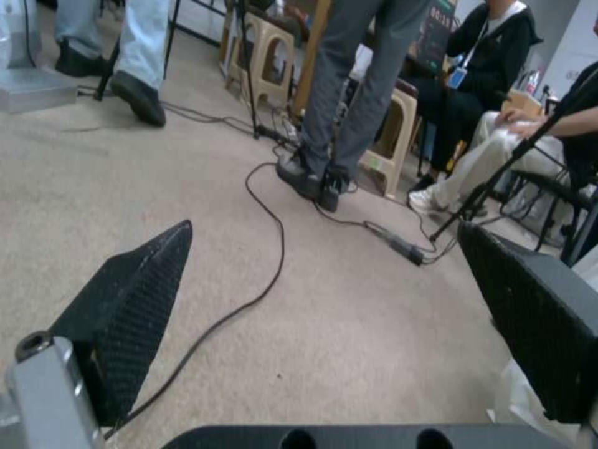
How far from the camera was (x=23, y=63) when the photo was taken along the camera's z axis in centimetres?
80.0

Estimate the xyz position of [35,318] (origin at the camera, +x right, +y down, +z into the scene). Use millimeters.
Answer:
(-332, 89, 376)

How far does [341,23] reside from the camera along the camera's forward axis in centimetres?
86.8

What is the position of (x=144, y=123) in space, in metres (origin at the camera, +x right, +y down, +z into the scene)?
(-0.480, -0.234, 0.933)

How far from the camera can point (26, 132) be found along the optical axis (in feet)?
2.165

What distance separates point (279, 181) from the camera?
3.317ft

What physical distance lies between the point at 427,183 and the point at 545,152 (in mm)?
486

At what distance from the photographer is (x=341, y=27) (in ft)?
2.862

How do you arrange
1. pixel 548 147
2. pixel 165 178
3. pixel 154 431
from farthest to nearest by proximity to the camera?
1. pixel 548 147
2. pixel 165 178
3. pixel 154 431

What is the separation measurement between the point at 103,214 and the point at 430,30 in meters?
1.525

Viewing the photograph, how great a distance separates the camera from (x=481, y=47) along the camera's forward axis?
1378 mm

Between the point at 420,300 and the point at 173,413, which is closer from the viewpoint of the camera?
the point at 173,413

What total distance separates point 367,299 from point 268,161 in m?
0.569

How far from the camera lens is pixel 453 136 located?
4.597 ft

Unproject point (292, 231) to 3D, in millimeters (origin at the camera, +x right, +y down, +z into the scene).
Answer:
(-20, 15, 794)

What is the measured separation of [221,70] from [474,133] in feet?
4.702

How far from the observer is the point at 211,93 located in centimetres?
143.9

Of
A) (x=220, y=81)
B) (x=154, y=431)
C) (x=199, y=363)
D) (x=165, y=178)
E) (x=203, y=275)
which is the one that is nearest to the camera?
(x=154, y=431)

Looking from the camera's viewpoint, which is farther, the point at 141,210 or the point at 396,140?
the point at 396,140

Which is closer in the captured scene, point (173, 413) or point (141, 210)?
point (173, 413)

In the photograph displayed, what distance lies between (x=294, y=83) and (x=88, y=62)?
112.9 cm

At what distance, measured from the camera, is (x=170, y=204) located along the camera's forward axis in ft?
2.204

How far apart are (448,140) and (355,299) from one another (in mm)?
1016
